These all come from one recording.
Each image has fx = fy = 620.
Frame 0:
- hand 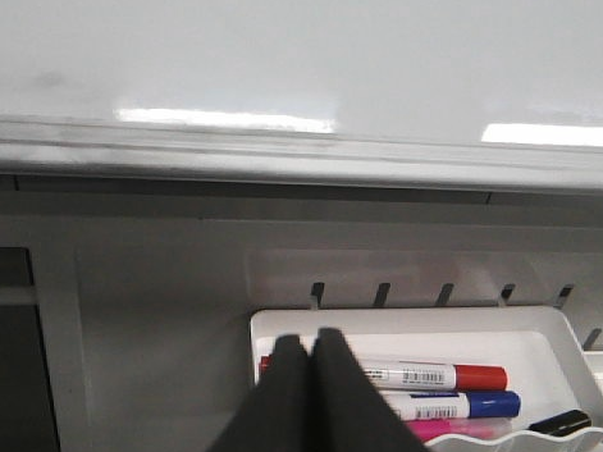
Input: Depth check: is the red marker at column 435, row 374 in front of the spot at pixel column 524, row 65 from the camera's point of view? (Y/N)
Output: N
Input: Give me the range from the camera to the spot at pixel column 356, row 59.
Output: around 26.1 cm
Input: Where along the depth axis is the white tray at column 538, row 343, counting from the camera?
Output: around 40.7 cm
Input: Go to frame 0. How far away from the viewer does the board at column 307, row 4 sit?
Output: around 25.4 cm
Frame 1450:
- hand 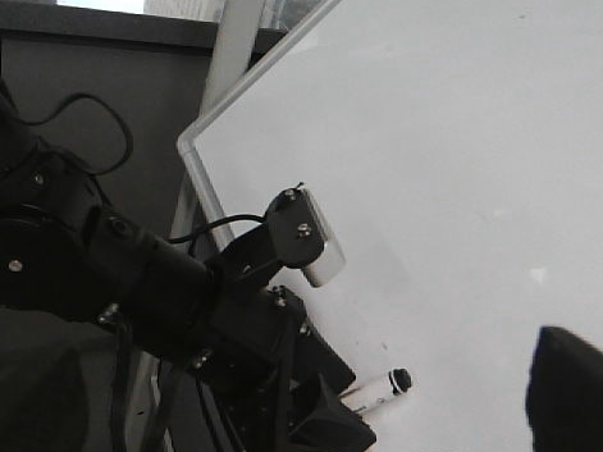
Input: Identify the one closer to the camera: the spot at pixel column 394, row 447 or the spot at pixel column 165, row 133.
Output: the spot at pixel column 394, row 447
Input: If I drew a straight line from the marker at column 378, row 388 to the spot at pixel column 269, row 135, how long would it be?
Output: around 27.1 cm
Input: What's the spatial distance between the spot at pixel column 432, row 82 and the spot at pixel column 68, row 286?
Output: around 31.9 cm
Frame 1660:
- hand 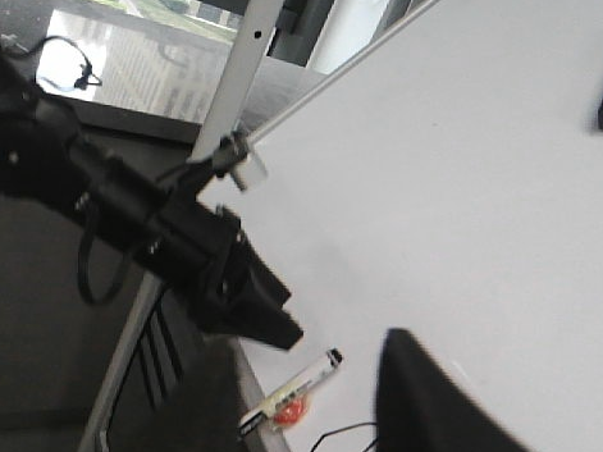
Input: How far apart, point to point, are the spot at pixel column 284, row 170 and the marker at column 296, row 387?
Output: around 27.4 cm
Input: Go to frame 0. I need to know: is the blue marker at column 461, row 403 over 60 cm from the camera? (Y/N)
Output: N
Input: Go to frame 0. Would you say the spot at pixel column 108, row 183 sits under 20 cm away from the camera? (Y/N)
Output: N
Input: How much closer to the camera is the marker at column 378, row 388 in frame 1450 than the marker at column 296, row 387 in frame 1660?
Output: 11.8 cm
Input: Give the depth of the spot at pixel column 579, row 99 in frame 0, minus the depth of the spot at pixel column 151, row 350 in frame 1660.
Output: -56.5 cm
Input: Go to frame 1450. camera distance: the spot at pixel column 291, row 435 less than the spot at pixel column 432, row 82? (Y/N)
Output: Y
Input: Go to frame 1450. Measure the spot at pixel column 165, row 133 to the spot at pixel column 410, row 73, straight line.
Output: around 62.2 cm
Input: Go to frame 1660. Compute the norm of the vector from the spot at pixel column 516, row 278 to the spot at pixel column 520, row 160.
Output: around 12.0 cm
